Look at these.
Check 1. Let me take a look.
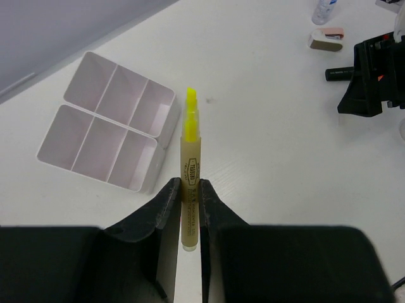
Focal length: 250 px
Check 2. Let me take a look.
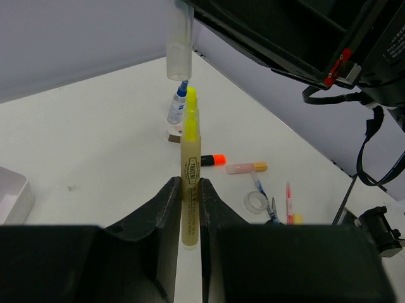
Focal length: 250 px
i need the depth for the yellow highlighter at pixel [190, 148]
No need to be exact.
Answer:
Around 127 millimeters.
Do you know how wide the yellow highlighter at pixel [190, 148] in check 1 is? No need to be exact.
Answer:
Looks like 10 millimeters.
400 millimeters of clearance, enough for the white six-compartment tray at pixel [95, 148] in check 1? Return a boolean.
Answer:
true
